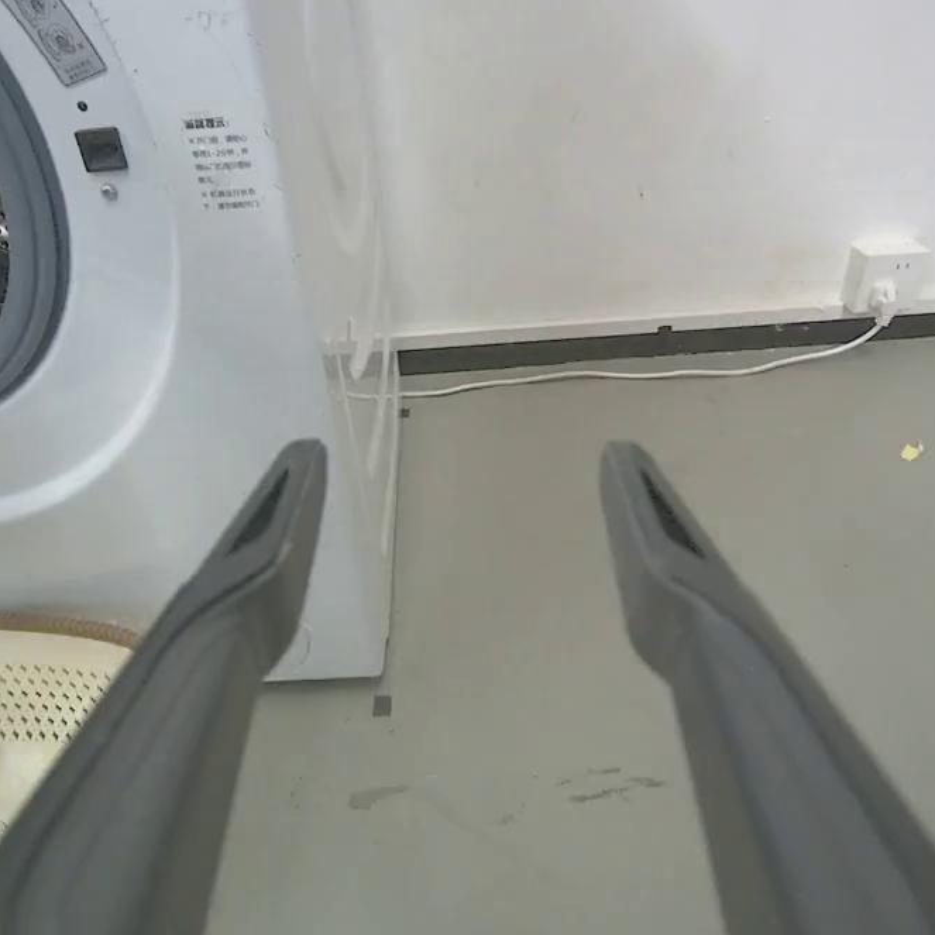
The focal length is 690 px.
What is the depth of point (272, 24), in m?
0.35
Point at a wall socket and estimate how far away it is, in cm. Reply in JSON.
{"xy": [890, 260], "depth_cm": 92.4}
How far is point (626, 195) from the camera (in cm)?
88.8
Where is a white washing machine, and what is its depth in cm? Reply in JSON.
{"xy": [57, 100], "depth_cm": 34.5}
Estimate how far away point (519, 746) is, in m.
0.58
